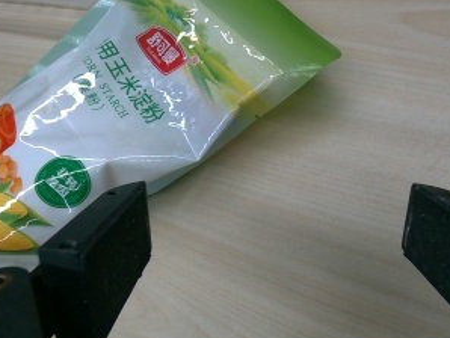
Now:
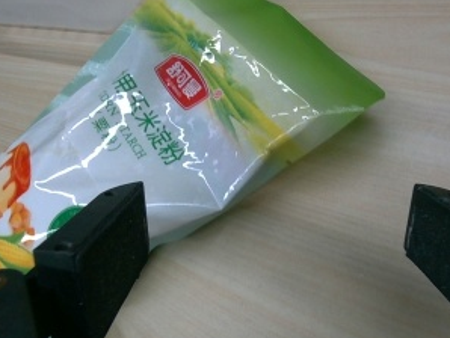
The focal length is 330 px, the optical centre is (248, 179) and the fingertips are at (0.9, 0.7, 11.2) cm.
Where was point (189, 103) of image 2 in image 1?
[168, 68]
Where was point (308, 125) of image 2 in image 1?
[274, 82]
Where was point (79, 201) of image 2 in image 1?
[62, 154]
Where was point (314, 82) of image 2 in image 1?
[281, 47]
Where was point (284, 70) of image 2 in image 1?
[253, 35]
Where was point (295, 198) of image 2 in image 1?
[264, 154]
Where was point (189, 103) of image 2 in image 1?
[168, 69]
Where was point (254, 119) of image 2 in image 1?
[227, 80]
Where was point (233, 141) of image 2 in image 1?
[208, 100]
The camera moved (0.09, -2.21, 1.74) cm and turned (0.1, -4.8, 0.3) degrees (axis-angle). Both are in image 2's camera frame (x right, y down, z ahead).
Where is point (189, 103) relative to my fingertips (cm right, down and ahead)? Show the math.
In image 1: (168, 68)
Lens distortion: small
With the camera's turn undone = (168, 68) rotated by (-0.1, 4.8, -0.3) degrees = (196, 71)
Disparity in y = 71 - 103 = -32 px
Pixels from centre = 71 - 179 = -108 px
Depth = (focal length * move down - pixels from centre * move ahead) / disparity = (330 * (-2.21) - (-108) * 1.74) / (-32) = (-729.3 - (-187.92)) / (-32) = -541.38 / (-32) = 16.9 cm
Right of the camera = (x - centre x) * depth / focal length = (189 - 248) * 16.9 / 330 = -3.0 cm
Down from the camera = (y - centre y) * depth / focal length = (103 - 179) * 16.9 / 330 = -3.9 cm
From the fingertips = (right, down, depth) - fingertips = (-3.0, -3.9, 16.9) - (0.9, 0.7, 11.2) = (-3.9, -4.6, 5.7) cm
Between the fingers? no
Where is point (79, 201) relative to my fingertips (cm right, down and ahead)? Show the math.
In image 1: (62, 154)
Lens distortion: small
With the camera's turn undone = (62, 154) rotated by (-0.1, 4.8, -0.3) degrees = (97, 156)
Disparity in y = 156 - 201 = -45 px
Pixels from centre = 156 - 179 = -23 px
Depth = (focal length * move down - pixels from centre * move ahead) / disparity = (330 * (-2.21) - (-23) * 1.74) / (-45) = (-729.3 - (-40.02)) / (-45) = -689.28 / (-45) = 15.3 cm
Right of the camera = (x - centre x) * depth / focal length = (79 - 248) * 15.3 / 330 = -7.8 cm
Down from the camera = (y - centre y) * depth / focal length = (201 - 179) * 15.3 / 330 = 1.0 cm
From the fingertips = (right, down, depth) - fingertips = (-7.8, 1.0, 15.3) - (0.9, 0.7, 11.2) = (-8.7, 0.3, 4.1) cm
Between the fingers? no
